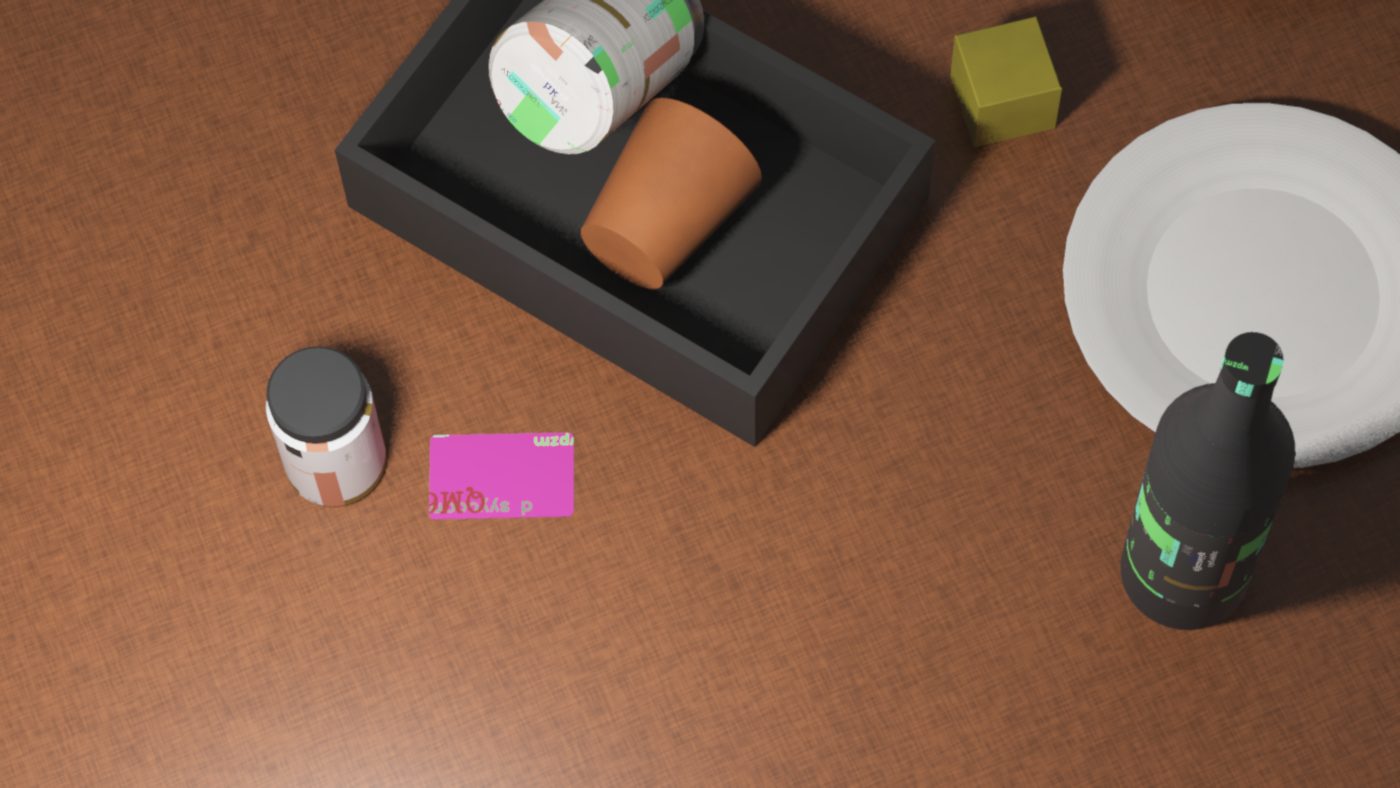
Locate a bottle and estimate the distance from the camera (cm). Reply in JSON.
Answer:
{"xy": [1210, 491], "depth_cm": 179.5}

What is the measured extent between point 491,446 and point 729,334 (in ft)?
0.53

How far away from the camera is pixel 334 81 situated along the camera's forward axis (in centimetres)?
213.0

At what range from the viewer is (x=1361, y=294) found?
6.742 ft

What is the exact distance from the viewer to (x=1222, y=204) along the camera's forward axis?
2.08m

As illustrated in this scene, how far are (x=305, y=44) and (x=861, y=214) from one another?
0.37 meters

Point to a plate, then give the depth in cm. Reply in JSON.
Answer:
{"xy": [1243, 260], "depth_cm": 206.5}

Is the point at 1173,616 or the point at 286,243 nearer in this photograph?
the point at 1173,616

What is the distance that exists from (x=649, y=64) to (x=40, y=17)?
0.42 metres

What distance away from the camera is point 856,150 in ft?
6.80

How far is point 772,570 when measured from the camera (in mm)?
1992

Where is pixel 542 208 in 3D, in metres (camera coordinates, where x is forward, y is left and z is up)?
(2.088, 0.097, 0.115)

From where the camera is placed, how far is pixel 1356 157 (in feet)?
6.83

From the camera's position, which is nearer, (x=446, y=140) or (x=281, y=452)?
(x=281, y=452)

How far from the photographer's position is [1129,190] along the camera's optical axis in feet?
6.81

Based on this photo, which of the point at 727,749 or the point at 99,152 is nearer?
the point at 727,749

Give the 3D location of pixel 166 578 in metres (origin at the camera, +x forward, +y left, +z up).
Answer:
(1.996, 0.316, -0.109)

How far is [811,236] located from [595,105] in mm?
184

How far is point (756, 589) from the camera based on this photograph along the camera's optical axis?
1987 mm
